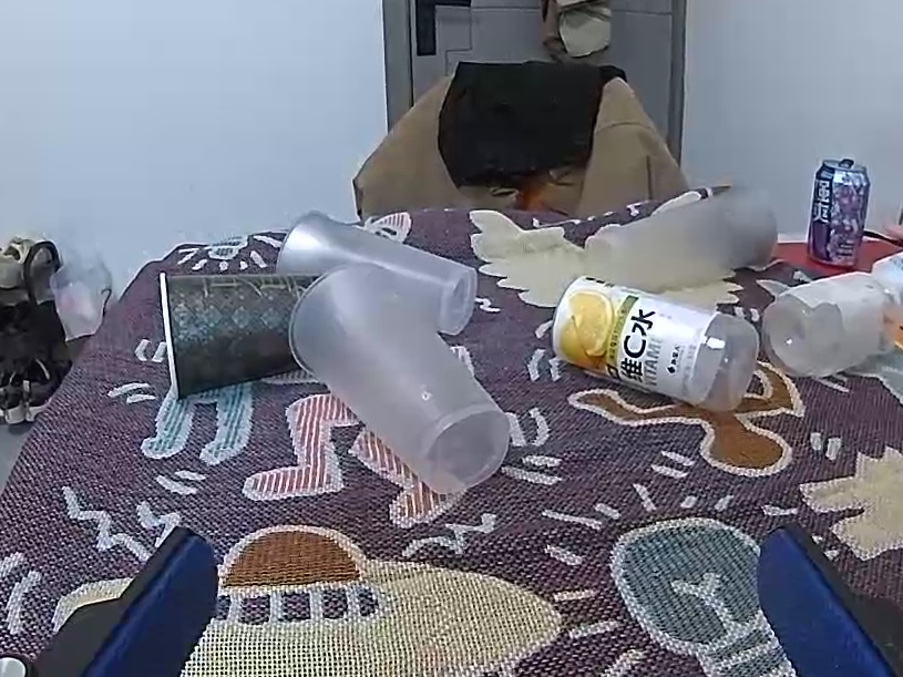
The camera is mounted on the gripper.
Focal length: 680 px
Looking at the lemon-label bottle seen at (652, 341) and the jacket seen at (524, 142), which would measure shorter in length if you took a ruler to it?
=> the lemon-label bottle
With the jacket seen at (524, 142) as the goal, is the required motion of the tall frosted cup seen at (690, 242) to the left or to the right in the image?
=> left
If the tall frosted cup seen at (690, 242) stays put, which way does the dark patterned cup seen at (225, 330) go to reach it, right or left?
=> right
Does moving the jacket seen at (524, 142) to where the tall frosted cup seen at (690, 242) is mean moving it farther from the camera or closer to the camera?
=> closer
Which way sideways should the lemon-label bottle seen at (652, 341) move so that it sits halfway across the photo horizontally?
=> left
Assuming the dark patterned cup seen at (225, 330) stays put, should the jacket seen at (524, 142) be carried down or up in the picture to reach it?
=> down
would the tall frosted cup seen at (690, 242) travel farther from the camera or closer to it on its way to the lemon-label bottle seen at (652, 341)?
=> closer
